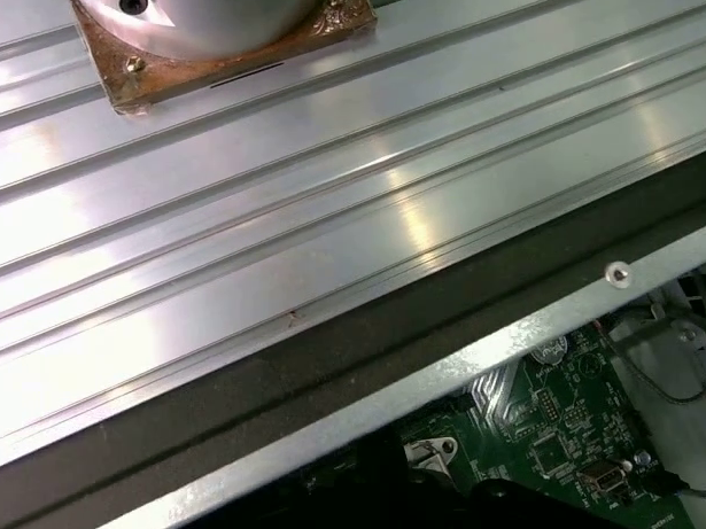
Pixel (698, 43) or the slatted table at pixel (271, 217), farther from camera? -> pixel (698, 43)
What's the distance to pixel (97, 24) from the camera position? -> roughly 9.8 inches
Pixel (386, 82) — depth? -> roughly 10.7 inches
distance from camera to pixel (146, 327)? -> roughly 9.3 inches
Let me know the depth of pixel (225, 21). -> roughly 9.2 inches
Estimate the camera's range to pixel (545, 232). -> roughly 3.0 inches
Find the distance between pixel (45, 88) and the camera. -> roughly 9.8 inches
